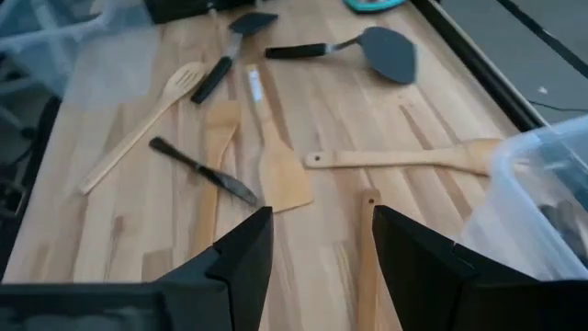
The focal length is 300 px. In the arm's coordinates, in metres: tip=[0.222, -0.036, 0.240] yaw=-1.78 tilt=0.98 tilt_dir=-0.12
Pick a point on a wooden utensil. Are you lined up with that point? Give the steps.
Wooden utensil: pixel (287, 188)
Going straight down, the gripper lands at: (341, 320)
Offset right in the image ≈ -0.062 m
Offset up in the image ≈ 0.163 m
Image right, in the arm's axes = (cos(yaw), sin(yaw)) = (cos(-1.78), sin(-1.78)) = (-0.208, -0.978)
Image up, in the arm's axes = (-sin(yaw), cos(yaw)) = (0.978, -0.208)
Move = offset right × image right + offset up × image up = -0.062 × (-0.208, -0.978) + 0.163 × (0.978, -0.208) = (0.172, 0.027) m
Target = tip + move = (0.222, -0.036) + (0.172, 0.027) = (0.394, -0.009) m
Length of the move = √(0.172² + 0.027²) = 0.174 m
Lined up (within 0.02 m)? 0.174 ≥ 0.02, so no
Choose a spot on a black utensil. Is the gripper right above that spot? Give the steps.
Black utensil: pixel (219, 178)
Going straight down, the gripper lands at: (341, 320)
Offset right in the image ≈ -0.159 m
Offset up in the image ≈ 0.181 m
Image right, in the arm's axes = (cos(yaw), sin(yaw)) = (cos(-1.78), sin(-1.78)) = (-0.208, -0.978)
Image up, in the arm's axes = (-sin(yaw), cos(yaw)) = (0.978, -0.208)
Move = offset right × image right + offset up × image up = -0.159 × (-0.208, -0.978) + 0.181 × (0.978, -0.208) = (0.210, 0.118) m
Target = tip + move = (0.222, -0.036) + (0.210, 0.118) = (0.432, 0.082) m
Length of the move = √(0.210² + 0.118²) = 0.241 m
Lined up (within 0.02 m)? 0.241 ≥ 0.02, so no
